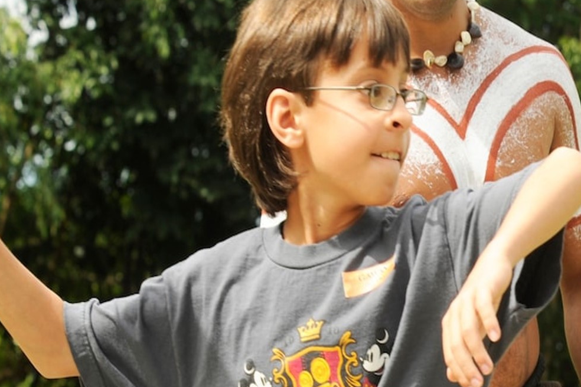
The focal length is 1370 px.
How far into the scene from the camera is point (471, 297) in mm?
1735

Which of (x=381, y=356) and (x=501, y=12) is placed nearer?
(x=381, y=356)

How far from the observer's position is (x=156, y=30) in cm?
1172

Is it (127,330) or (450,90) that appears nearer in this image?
(127,330)

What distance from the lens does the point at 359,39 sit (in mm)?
2115

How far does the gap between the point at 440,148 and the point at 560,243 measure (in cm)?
73

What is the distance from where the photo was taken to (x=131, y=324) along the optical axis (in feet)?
7.18

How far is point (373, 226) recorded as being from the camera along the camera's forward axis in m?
2.16

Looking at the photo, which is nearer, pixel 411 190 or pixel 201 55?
pixel 411 190

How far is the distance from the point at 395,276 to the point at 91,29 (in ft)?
35.7

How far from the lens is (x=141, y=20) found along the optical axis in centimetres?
1238

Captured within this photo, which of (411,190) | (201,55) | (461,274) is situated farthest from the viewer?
(201,55)

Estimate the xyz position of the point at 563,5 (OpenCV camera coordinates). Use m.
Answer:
(2.83, -1.95, 14.06)

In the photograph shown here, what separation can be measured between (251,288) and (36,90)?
9.75m

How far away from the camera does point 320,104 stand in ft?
6.99

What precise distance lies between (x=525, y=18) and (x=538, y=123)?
35.7ft

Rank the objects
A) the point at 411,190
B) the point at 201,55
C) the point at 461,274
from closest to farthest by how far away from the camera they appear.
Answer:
the point at 461,274 < the point at 411,190 < the point at 201,55

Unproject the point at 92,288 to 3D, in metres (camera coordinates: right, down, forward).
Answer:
(-2.29, 1.10, 15.92)

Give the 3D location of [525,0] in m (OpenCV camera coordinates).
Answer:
(2.20, -1.81, 12.71)

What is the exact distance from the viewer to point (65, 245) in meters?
15.7

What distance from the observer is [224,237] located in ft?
44.9

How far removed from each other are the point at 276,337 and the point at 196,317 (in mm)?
164

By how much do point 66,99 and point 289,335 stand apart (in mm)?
9909
